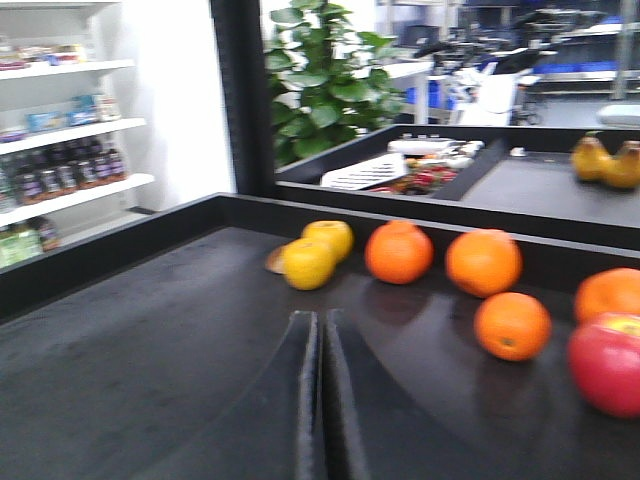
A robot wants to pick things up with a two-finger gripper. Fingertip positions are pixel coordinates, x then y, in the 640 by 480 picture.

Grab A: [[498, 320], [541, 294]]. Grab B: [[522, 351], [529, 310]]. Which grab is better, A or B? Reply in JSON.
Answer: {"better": "B", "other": "finger_hits_object"}

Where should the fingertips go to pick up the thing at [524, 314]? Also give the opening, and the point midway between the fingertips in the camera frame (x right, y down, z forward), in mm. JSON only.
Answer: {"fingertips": [[470, 322], [557, 333]], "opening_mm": 90, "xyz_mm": [218, 119, 565]}

